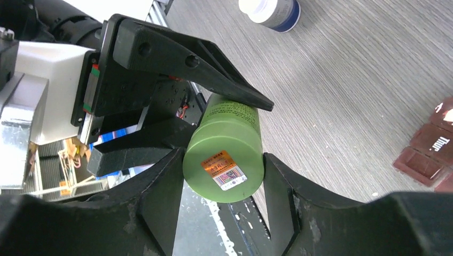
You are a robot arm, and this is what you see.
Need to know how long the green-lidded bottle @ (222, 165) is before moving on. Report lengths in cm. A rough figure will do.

7 cm

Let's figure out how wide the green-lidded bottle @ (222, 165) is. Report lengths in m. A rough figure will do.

0.04 m

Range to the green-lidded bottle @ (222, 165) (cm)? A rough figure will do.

13 cm

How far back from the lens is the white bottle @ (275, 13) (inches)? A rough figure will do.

12 in

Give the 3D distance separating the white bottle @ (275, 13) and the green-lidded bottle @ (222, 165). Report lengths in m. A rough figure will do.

0.25 m

